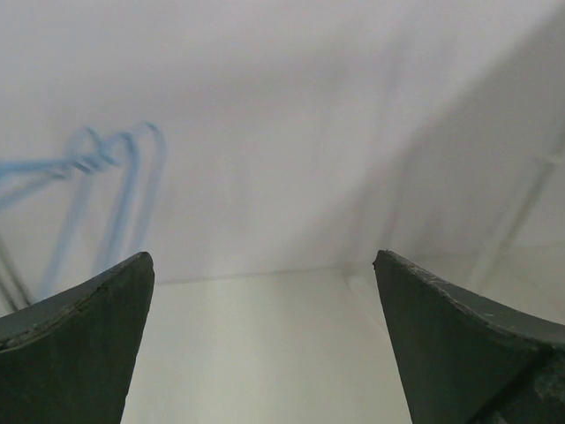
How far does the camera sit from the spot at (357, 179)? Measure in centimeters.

Around 62.3 cm.

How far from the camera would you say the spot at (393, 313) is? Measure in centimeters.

Around 13.0 cm.

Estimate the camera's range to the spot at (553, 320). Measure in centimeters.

Around 67.3 cm.

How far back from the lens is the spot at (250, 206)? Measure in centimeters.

Around 61.6 cm.

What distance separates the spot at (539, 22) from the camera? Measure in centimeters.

Around 51.9 cm.

